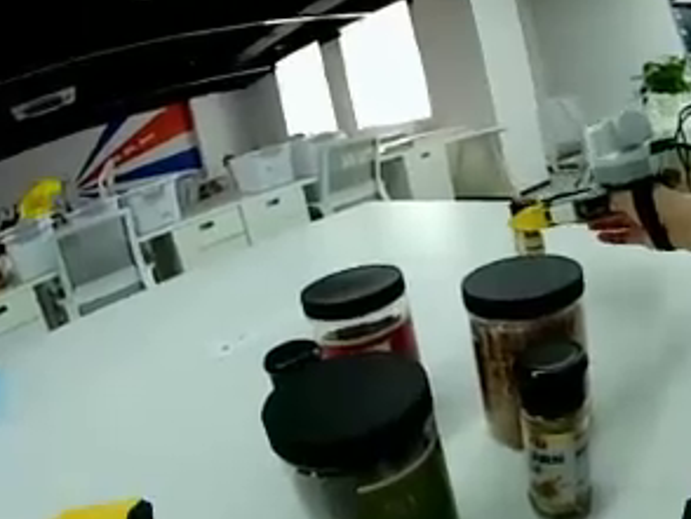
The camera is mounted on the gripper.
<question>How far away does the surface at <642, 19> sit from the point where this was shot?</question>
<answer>3.771 m</answer>
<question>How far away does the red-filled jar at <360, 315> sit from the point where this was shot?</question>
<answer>0.363 m</answer>
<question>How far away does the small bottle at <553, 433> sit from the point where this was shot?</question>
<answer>0.233 m</answer>
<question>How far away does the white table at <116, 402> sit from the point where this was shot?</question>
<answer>0.576 m</answer>
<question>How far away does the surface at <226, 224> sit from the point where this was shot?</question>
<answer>2.601 m</answer>
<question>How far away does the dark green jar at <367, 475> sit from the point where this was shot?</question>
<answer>0.203 m</answer>
